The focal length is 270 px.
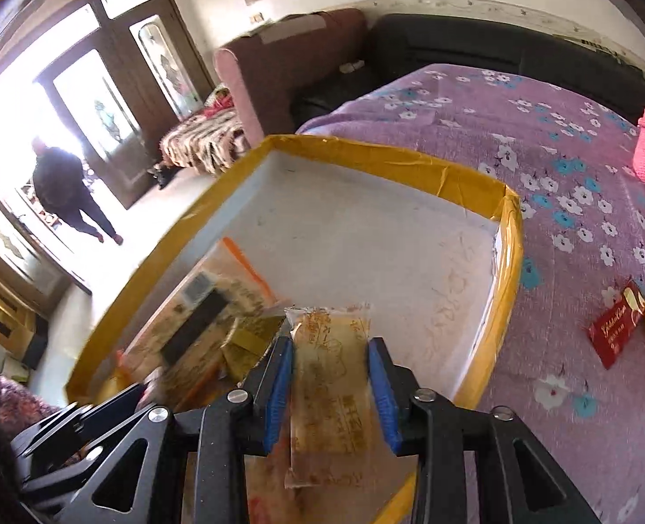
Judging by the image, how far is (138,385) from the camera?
0.119 meters

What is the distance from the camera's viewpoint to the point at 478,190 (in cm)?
15.8

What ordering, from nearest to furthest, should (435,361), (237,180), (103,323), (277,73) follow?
(435,361), (103,323), (237,180), (277,73)

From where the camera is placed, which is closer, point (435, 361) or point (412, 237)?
point (435, 361)

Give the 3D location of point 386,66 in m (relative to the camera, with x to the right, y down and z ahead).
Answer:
(0.336, -1.059, 1.154)

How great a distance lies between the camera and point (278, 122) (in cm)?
118.0

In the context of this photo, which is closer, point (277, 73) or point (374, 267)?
point (374, 267)

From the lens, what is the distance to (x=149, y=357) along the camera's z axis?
140mm

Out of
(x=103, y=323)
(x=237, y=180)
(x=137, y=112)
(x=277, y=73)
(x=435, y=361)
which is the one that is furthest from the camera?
(x=137, y=112)

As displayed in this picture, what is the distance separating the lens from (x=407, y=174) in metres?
0.189

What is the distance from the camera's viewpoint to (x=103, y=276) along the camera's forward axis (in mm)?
1711

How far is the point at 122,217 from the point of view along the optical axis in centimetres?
224.4

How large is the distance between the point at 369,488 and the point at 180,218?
8.96 inches

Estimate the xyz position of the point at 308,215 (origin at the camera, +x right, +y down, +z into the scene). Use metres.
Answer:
(-0.011, -0.037, 0.216)

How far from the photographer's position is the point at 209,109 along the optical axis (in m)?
1.929

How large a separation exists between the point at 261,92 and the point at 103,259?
204.7 centimetres

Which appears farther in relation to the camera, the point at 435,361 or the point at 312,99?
the point at 312,99

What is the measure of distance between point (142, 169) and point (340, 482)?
10.284 feet

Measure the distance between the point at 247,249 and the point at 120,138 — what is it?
9.627 ft

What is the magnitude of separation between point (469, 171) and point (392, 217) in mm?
67

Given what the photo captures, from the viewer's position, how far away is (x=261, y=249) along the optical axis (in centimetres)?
20.8

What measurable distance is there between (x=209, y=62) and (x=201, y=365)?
3.337 meters

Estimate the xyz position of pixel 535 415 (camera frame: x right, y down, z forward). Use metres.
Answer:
(0.117, 0.083, 0.095)
